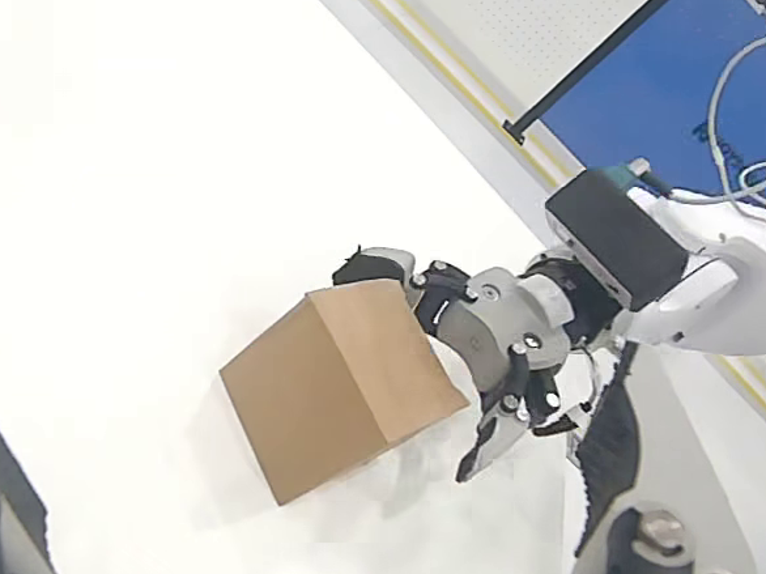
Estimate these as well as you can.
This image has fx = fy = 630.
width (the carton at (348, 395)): 0.105 m
